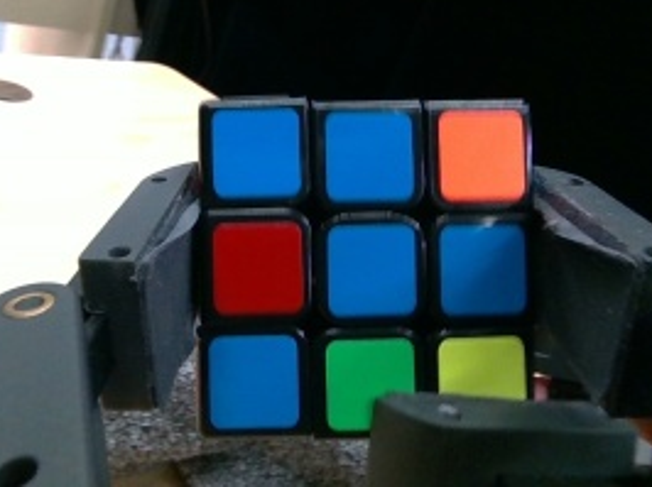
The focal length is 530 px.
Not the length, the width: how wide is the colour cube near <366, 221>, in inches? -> 2.3 inches
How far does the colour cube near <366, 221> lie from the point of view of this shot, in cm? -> 9.5 centimeters
